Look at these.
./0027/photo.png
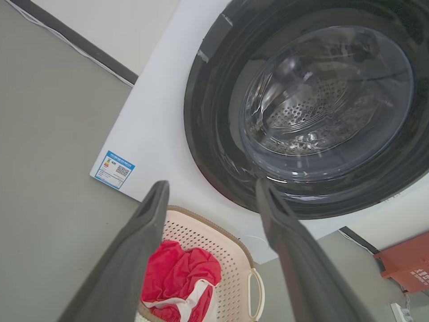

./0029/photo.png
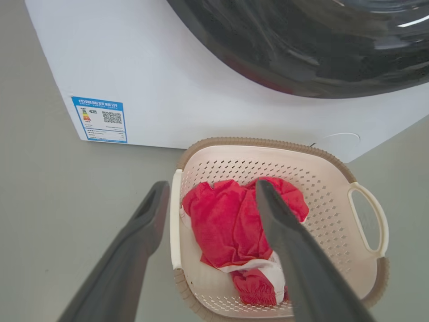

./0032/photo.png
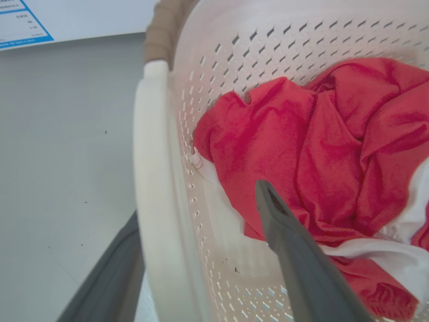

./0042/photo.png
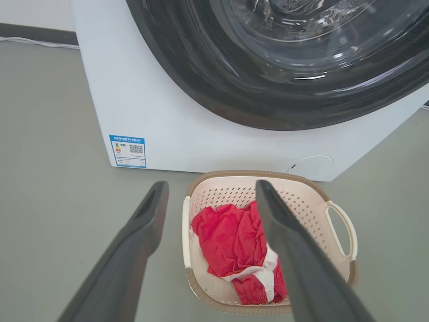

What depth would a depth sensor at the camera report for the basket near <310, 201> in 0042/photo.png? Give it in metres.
About 0.48 m

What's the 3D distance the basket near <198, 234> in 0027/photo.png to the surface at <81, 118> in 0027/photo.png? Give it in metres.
About 0.51 m

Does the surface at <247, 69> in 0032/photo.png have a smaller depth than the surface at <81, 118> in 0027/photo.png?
Yes

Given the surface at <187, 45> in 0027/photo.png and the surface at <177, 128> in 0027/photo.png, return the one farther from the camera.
The surface at <177, 128> in 0027/photo.png

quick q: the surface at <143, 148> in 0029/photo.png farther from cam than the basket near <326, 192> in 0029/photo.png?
Yes

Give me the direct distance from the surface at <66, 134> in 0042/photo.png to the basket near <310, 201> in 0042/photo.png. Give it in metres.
About 0.64 m

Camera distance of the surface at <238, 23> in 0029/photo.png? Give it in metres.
About 0.23 m

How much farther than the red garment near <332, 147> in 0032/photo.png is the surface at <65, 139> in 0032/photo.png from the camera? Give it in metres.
About 0.03 m

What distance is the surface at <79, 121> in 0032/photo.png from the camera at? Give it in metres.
About 0.22 m

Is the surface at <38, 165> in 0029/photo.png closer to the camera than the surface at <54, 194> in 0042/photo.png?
Yes

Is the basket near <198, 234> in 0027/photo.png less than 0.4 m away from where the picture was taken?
No

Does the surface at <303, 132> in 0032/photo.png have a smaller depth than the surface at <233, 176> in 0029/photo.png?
Yes

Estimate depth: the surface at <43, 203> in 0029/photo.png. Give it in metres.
About 0.37 m

